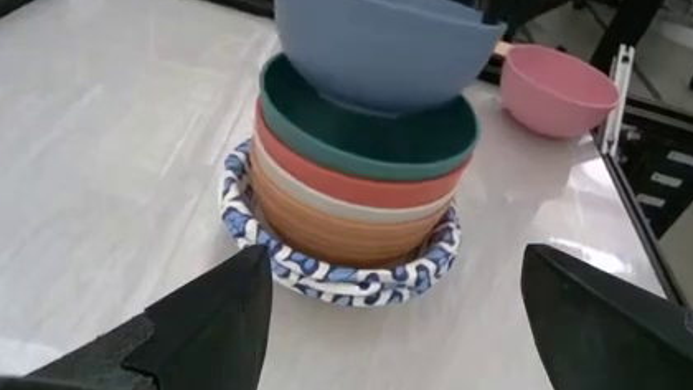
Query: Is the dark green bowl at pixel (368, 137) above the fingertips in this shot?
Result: Yes.
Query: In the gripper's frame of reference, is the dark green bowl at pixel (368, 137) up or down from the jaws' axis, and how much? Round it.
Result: Down: 3cm.
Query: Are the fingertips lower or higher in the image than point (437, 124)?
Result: Lower.
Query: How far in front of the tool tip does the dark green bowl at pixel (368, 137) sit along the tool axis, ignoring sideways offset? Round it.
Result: ~22cm.
